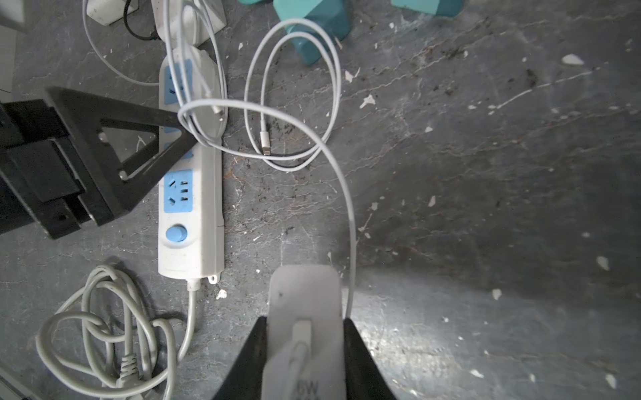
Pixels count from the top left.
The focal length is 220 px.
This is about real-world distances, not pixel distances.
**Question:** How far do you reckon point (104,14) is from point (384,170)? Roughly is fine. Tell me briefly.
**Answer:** It comes to 36 centimetres.

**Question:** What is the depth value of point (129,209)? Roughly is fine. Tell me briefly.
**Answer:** Point (129,209) sits about 14 centimetres away.

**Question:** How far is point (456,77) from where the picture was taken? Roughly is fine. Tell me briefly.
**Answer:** About 15 centimetres.

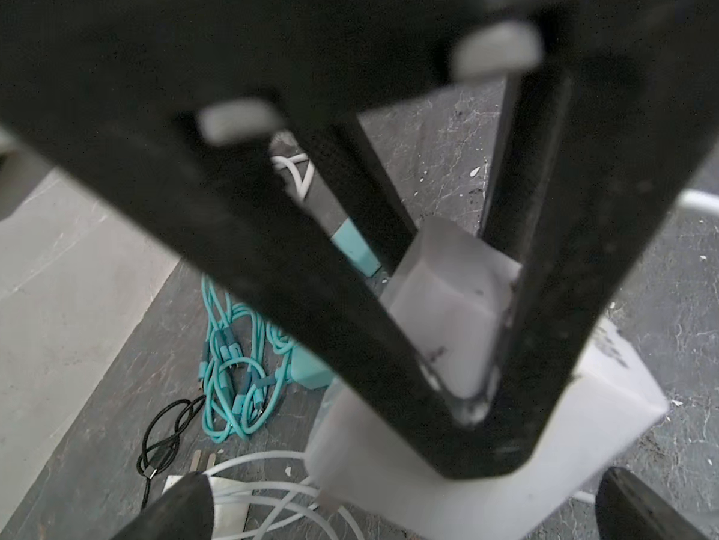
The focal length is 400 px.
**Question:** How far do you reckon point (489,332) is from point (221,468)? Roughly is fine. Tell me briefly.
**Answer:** It comes to 29 centimetres.

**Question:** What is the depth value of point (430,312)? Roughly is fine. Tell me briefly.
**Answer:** Point (430,312) sits about 6 centimetres away.

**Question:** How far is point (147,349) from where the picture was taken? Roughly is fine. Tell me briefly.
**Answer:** About 44 centimetres.

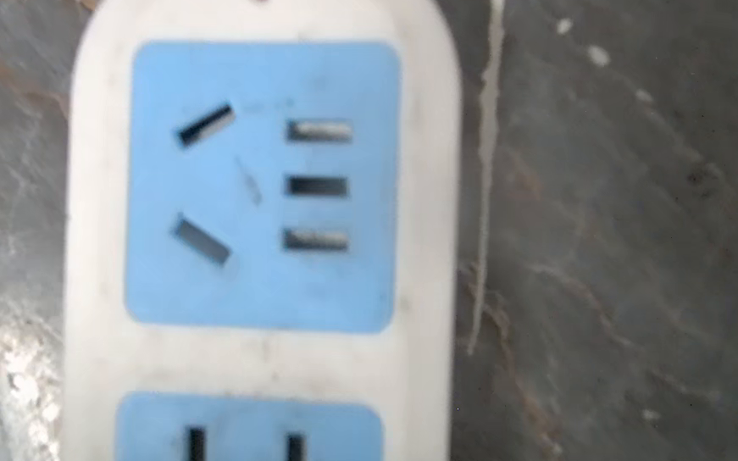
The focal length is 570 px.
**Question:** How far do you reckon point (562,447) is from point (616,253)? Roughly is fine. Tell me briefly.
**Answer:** It comes to 3 centimetres.

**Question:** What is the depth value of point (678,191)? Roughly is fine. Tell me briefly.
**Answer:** Point (678,191) sits about 11 centimetres away.

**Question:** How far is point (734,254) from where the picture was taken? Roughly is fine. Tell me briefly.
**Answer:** About 11 centimetres.

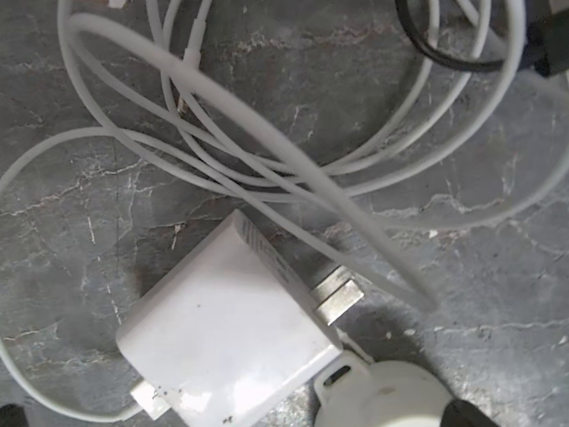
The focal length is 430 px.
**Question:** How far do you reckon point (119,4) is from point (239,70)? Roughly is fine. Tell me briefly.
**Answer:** It comes to 4 centimetres.

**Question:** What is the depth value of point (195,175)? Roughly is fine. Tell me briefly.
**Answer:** Point (195,175) sits about 15 centimetres away.

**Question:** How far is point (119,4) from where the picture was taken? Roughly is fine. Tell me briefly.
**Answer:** About 13 centimetres.

